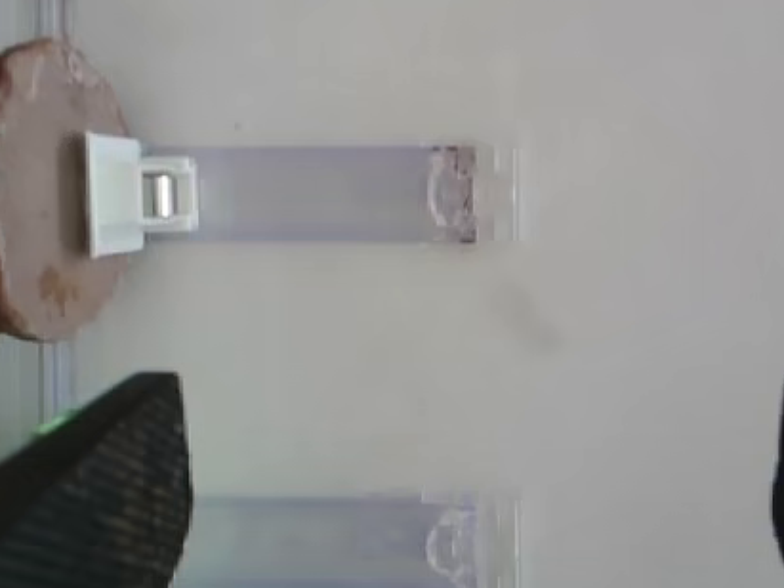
**Question:** Along the approach direction, how far must the gripper still advance to reach the meat patties seen at column 2, row 195?
A: 13.7 centimetres
B: 20.7 centimetres
C: 9.1 centimetres
D: 6.0 centimetres
**Answer:** A: 13.7 centimetres

**Question:** do i go right to grab the meat patties seen at column 2, row 195?
A: Yes
B: No
**Answer:** B: No

